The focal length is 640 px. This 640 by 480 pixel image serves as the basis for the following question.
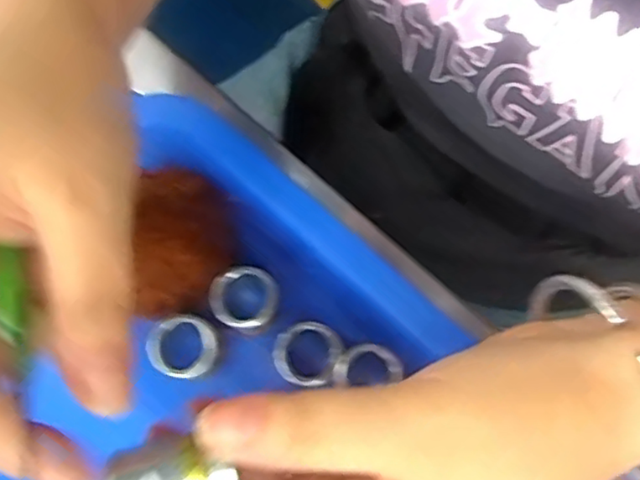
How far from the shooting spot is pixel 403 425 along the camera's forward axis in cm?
15.3

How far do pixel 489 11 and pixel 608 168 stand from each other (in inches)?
2.52

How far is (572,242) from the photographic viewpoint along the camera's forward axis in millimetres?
326

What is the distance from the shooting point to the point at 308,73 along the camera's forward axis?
1.285 ft

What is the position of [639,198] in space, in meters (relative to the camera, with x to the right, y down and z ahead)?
(0.105, -0.014, 0.210)

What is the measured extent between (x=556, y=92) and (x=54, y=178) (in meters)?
0.153

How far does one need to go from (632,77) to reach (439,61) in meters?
0.072

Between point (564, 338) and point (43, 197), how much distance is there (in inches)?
5.48

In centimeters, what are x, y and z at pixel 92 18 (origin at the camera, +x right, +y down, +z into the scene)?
(-6.1, -5.9, 17.1)

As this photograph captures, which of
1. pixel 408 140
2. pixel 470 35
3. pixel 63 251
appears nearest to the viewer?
pixel 63 251

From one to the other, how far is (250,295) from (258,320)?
0.40 inches

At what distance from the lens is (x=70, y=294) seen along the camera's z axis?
0.494ft

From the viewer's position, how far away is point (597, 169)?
0.213 meters

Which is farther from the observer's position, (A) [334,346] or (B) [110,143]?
(A) [334,346]

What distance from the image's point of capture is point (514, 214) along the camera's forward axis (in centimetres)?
33.1

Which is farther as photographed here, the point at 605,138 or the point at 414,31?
the point at 414,31

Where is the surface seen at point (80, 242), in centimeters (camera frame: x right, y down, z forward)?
(-5.7, 0.1, 15.2)

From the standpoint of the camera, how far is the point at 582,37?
192 mm

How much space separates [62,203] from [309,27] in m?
0.384

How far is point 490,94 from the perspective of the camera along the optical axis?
22.4 centimetres

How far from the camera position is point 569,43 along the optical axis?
0.196 m

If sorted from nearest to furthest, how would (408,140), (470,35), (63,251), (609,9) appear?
(63,251) → (609,9) → (470,35) → (408,140)

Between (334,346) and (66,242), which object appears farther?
(334,346)
